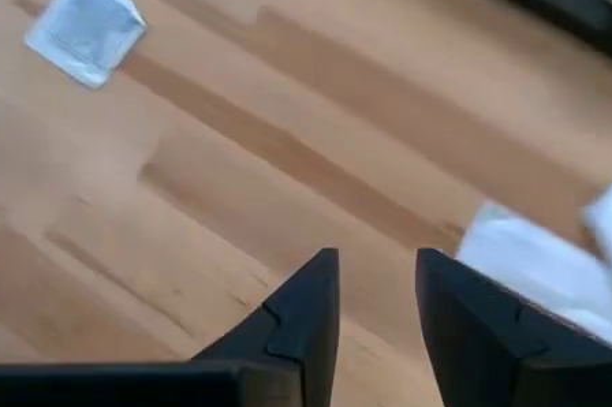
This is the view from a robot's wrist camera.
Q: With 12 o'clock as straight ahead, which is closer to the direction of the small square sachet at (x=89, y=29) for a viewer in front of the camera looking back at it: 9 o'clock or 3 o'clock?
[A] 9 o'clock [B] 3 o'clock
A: B
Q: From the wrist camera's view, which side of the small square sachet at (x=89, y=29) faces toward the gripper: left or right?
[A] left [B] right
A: B
